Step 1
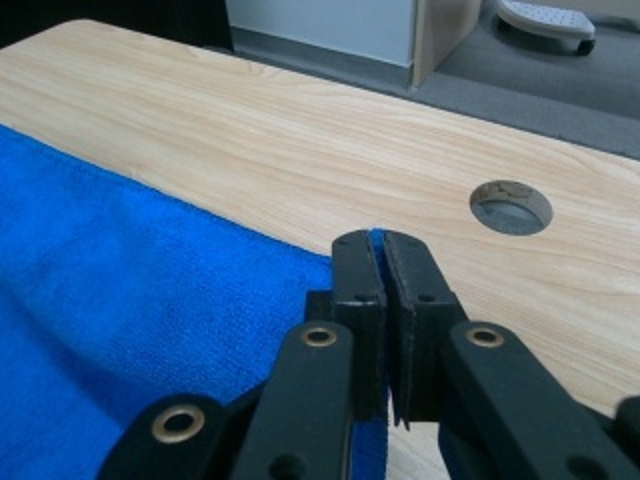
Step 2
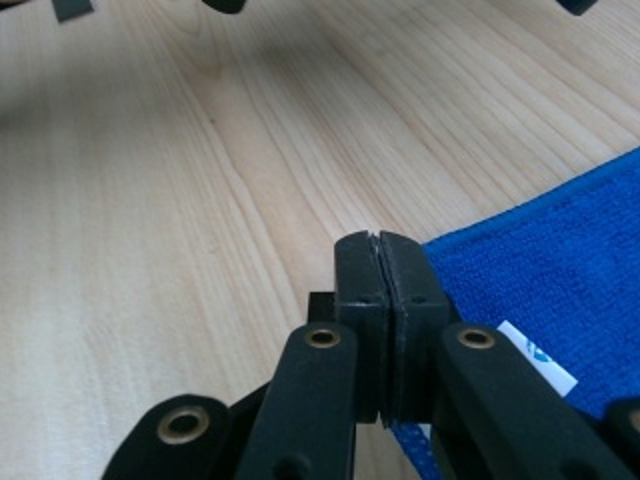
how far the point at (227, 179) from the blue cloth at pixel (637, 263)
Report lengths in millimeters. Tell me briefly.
I get 142 mm.
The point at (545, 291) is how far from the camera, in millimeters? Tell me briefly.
The point at (545, 291) sits about 127 mm away.
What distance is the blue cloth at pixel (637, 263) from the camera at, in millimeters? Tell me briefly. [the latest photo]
The depth is 127 mm.
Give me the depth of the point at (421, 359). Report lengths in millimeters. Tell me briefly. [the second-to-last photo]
Estimated at 76 mm.
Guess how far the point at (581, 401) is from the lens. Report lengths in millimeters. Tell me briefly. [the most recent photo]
That's 111 mm.
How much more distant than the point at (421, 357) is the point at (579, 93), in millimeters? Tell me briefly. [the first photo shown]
Estimated 1318 mm.
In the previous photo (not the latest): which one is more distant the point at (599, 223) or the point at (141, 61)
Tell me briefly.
That would be the point at (141, 61).
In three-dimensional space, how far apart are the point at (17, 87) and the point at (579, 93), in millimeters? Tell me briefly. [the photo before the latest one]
Approximately 1539 mm.
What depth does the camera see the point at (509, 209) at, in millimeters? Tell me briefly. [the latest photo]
Approximately 144 mm.
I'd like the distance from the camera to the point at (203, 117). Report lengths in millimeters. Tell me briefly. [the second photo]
Approximately 191 mm.
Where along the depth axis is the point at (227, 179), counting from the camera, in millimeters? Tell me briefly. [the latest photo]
About 170 mm.
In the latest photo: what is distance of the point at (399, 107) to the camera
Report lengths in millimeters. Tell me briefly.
I'd say 176 mm.
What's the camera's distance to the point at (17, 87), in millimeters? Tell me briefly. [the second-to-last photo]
Roughly 423 mm from the viewpoint.
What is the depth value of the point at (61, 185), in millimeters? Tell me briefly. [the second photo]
Depth: 183 mm.
